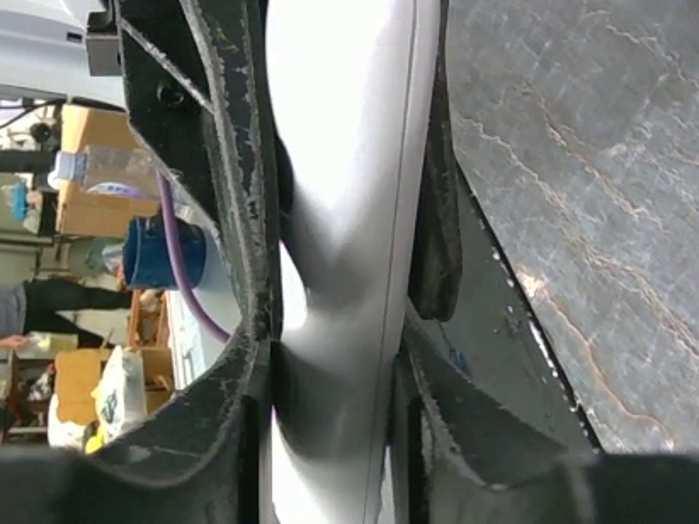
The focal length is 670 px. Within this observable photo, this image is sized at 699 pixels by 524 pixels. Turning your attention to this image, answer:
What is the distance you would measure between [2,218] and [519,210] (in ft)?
16.029

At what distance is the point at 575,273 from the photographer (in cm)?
32.0

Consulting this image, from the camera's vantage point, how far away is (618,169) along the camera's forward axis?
302 mm

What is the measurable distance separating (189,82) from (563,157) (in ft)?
0.827

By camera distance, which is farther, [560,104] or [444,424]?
[560,104]

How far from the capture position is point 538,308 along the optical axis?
0.339 meters

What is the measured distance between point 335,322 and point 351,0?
0.164 feet

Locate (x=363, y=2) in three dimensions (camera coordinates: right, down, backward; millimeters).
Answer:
(2, -32, -82)

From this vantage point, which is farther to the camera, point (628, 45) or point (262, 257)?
point (628, 45)

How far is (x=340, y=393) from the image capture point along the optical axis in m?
0.117

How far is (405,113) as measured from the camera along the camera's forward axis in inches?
3.45

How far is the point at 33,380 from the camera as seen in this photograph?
437.7 cm

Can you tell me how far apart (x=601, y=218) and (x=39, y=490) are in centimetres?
30.7

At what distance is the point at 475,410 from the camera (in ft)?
0.293

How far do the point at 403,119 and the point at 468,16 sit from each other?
1.158ft

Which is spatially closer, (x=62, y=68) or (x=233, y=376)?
(x=233, y=376)

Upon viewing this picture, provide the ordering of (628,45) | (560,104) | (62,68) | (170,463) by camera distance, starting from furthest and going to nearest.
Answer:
(62,68) > (560,104) > (628,45) > (170,463)

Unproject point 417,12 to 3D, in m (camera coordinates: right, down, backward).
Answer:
(0.008, -0.031, -0.081)

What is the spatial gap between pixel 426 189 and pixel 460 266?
0.52 inches

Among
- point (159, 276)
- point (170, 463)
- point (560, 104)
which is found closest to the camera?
point (170, 463)

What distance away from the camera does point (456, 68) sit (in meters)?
0.414

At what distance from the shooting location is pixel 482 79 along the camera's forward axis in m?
0.393

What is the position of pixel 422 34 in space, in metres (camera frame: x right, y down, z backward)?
(0.009, -0.029, -0.083)
